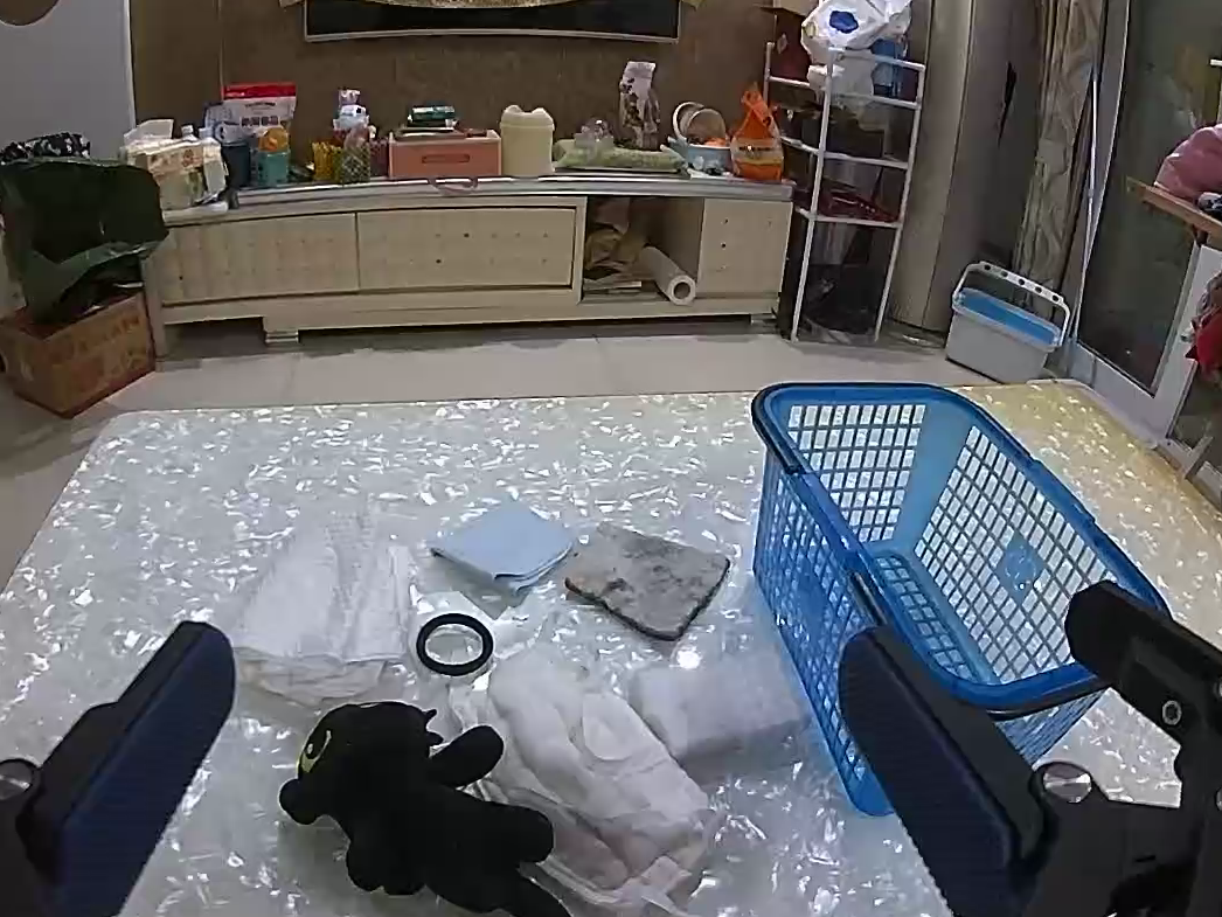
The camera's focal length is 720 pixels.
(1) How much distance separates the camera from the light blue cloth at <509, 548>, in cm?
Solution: 49.0 cm from the camera.
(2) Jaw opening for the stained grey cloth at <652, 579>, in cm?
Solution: Around 9.4 cm, I'd say.
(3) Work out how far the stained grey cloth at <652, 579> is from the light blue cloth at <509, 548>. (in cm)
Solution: About 10.1 cm apart.
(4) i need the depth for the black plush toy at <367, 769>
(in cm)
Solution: Somewhere near 28.3 cm.
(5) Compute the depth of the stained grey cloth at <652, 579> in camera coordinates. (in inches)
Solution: 18.0 in from the camera.
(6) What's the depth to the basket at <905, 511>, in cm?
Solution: It's about 46.2 cm away.
